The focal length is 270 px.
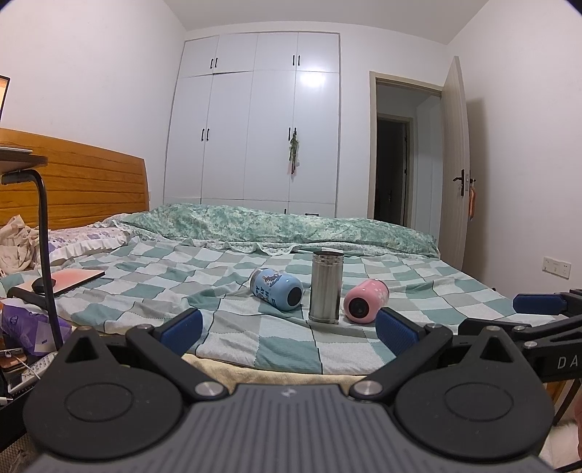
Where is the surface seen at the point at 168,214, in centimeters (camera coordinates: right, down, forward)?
(-70.9, -16.6, 147.2)

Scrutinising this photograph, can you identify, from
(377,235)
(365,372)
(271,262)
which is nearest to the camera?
(365,372)

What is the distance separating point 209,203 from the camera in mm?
2539

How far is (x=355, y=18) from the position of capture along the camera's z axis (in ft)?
6.781

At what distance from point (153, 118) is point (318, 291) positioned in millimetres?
2459

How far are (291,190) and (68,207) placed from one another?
1.855 meters

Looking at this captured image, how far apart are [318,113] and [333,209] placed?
927 mm

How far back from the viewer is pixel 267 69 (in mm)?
2318

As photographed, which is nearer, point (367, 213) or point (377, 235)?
point (377, 235)

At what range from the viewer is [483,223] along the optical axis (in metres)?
1.925

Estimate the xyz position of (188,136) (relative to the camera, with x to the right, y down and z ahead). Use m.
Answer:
(-1.029, -1.076, 2.462)

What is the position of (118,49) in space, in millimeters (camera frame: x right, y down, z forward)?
(-1335, -1504, 1380)

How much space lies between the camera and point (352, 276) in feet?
3.059

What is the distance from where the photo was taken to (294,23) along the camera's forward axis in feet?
7.268

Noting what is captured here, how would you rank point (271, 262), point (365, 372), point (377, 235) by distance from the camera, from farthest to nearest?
point (377, 235) → point (271, 262) → point (365, 372)

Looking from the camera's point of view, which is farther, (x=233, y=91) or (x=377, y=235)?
(x=233, y=91)

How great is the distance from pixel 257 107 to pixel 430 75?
6.196 feet

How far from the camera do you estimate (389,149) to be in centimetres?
382.0

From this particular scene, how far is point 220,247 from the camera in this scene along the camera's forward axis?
1219 mm

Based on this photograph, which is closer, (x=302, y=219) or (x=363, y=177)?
(x=302, y=219)

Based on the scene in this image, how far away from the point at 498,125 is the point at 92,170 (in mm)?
3043

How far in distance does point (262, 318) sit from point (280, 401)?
502 millimetres

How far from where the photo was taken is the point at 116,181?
1.682 m
